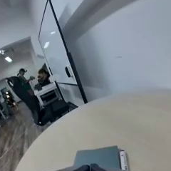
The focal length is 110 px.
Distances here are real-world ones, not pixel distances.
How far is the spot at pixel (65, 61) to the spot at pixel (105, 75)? 0.47 metres
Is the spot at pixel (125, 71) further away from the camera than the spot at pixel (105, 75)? no
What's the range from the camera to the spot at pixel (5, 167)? 1.36 metres
